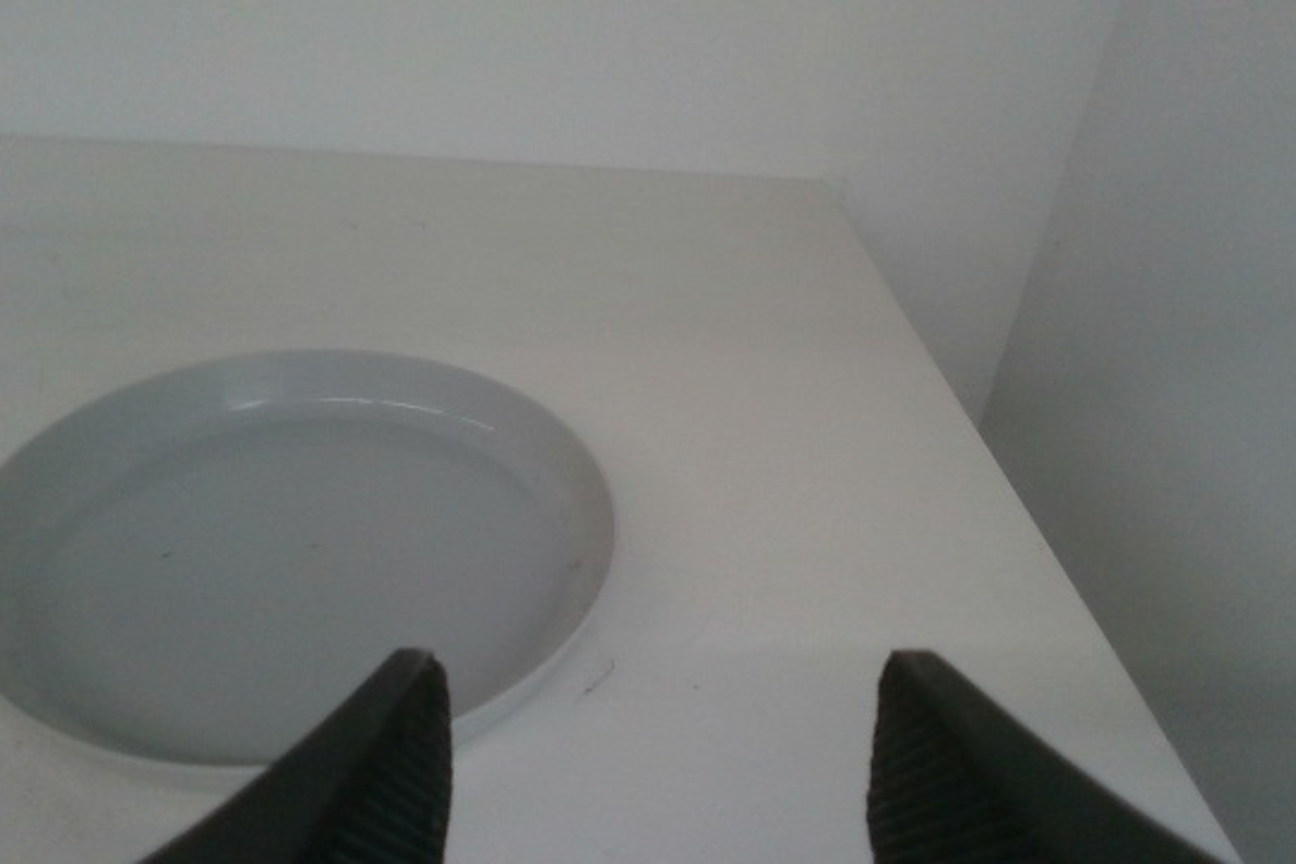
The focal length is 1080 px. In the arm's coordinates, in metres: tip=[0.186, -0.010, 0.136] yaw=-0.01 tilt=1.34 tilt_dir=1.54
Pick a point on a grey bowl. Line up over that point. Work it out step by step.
Grey bowl: at (277, 553)
Where the gripper would land: below the picture
Offset right in the picture ≈ -0.100 m
Offset up in the picture ≈ 0.176 m
Picture right, in the arm's axes = (cos(yaw), sin(yaw)) = (cos(-0.01), sin(-0.01)) = (1.000, -0.010)
Picture up, in the arm's axes = (-sin(yaw), cos(yaw)) = (0.010, 1.000)
Move = offset right × picture right + offset up × picture up = -0.100 × (1.000, -0.010) + 0.176 × (0.010, 1.000) = (-0.098, 0.177) m
New position = tip + move = (0.186, -0.010) + (-0.098, 0.177) = (0.088, 0.167) m
Length of the move = √((-0.098)² + 0.177²) = 0.202 m
Lined up before the move (within 0.02 m)? 0.202 ≥ 0.02, so no
